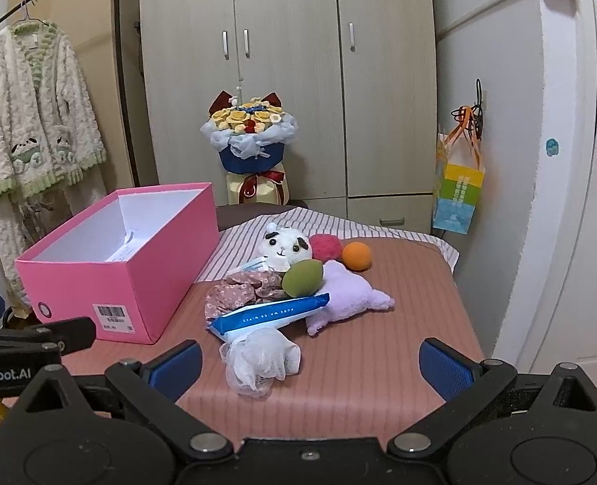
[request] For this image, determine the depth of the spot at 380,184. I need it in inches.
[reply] approx. 49.0 inches
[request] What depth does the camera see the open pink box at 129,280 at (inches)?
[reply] approx. 12.6 inches
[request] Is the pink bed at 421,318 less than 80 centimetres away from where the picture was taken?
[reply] yes
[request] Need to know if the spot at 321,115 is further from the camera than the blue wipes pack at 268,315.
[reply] yes
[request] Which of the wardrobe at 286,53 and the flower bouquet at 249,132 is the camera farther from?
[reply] the wardrobe
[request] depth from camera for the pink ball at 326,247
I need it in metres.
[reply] approx. 0.482 metres
